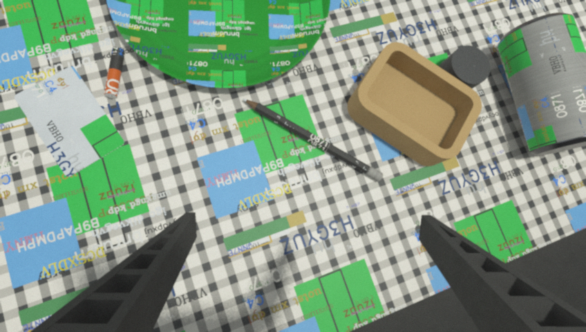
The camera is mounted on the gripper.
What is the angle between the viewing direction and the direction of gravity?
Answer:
approx. 14 degrees
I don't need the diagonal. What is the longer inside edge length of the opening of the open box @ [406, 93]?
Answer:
approx. 9.0 cm
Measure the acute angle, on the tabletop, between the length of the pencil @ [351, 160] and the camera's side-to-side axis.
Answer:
approx. 29 degrees
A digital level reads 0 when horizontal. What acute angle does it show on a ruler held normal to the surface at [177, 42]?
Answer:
approx. 89 degrees
